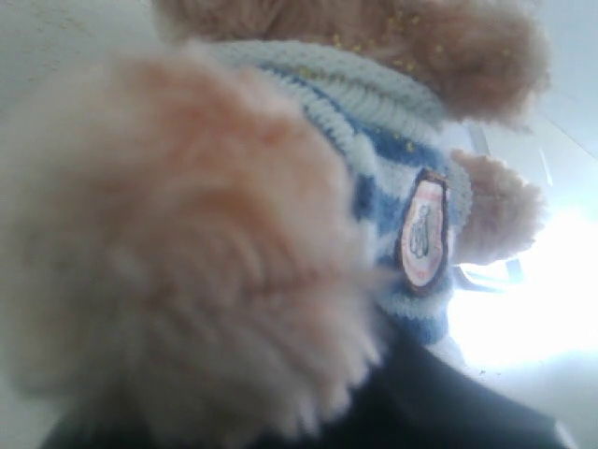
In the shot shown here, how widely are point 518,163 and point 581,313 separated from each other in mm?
279

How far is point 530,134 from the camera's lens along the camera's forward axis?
1.000 metres

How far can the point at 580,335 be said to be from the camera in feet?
2.424

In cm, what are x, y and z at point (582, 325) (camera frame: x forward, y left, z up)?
(76.6, -47.0, -20.1)

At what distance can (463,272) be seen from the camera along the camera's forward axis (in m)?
0.513

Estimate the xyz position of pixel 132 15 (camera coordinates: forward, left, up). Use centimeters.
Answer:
(30.5, 10.8, 12.4)

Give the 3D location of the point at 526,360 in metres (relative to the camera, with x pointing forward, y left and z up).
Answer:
(0.553, -0.272, -0.186)

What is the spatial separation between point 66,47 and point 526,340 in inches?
22.76

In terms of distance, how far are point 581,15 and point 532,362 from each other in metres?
0.714

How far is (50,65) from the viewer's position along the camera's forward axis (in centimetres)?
25.3

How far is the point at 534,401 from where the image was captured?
0.531 metres

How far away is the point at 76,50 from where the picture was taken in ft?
0.877

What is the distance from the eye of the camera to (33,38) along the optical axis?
0.821 ft

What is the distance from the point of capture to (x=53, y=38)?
259 mm

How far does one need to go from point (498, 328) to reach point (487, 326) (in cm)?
2.8

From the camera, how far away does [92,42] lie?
27.7 centimetres

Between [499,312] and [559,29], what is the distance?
684 mm
